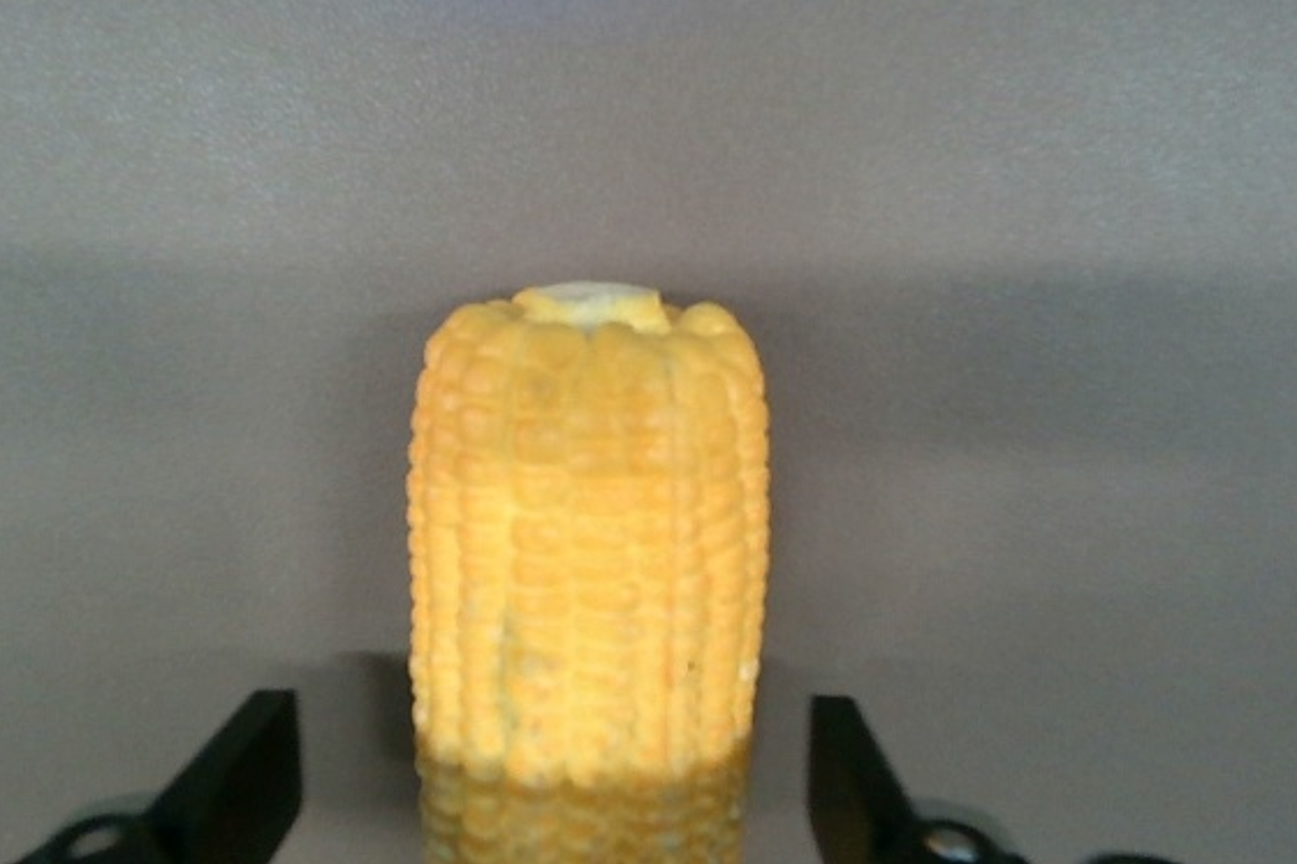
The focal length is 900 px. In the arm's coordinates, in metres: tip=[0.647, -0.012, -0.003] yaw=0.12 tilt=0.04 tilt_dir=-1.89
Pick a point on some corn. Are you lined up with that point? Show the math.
Corn: at (587, 434)
Spot straight below the gripper: (563, 719)
Gap right in the image ~ 0.009 m
Gap up in the image ~ 0.062 m
Image right, in the arm's axes = (cos(yaw), sin(yaw)) = (cos(0.12), sin(0.12)) = (0.993, 0.120)
Image up, in the arm's axes = (-sin(yaw), cos(yaw)) = (-0.120, 0.993)
Move = gap right * image right + gap up * image up = 0.009 * (0.993, 0.120) + 0.062 * (-0.120, 0.993) = (0.001, 0.063) m
Target = tip + move = (0.647, -0.012) + (0.001, 0.063) = (0.648, 0.051) m
Distance to move = sqrt(0.001**2 + 0.063**2) = 0.063 m
Lined up (within 0.02 m)? 0.063 >= 0.02, so no
